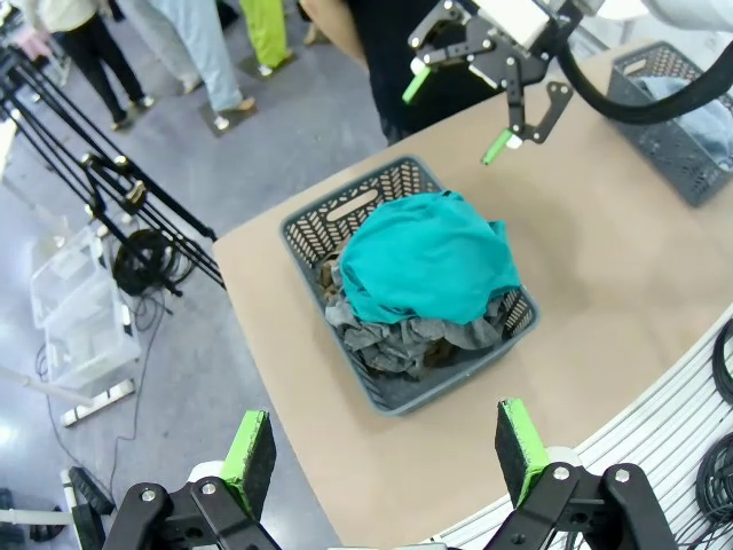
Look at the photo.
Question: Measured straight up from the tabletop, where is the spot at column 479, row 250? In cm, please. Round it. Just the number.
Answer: 20

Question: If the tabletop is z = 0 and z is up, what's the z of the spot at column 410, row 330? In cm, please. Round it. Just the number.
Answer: 12

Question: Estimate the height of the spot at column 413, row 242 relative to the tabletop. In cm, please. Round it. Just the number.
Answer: 21

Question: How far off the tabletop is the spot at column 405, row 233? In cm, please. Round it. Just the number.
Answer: 21

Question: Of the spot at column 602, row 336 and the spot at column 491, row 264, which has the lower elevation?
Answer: spot at column 602, row 336

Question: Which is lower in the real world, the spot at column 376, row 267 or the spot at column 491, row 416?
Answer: spot at column 491, row 416

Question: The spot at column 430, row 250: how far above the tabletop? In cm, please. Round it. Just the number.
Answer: 21

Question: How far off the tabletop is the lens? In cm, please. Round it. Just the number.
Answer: 58

